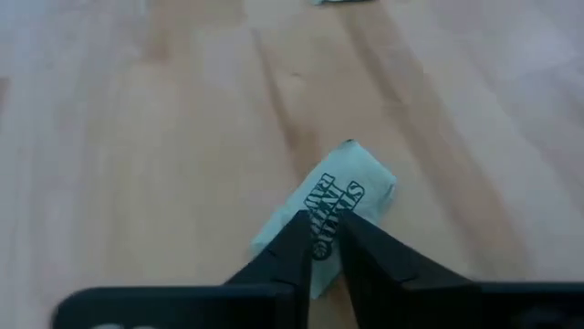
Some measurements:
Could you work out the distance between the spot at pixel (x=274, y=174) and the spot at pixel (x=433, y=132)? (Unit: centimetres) ~6.0 cm
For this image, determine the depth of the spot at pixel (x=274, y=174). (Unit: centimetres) ~10.6 cm
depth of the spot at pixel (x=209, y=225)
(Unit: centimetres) ~10.3 cm
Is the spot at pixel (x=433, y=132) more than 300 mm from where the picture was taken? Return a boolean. false
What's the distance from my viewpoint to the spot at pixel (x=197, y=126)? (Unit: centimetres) ~11.8 cm
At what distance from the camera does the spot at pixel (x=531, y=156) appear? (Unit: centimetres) ~10.0 cm
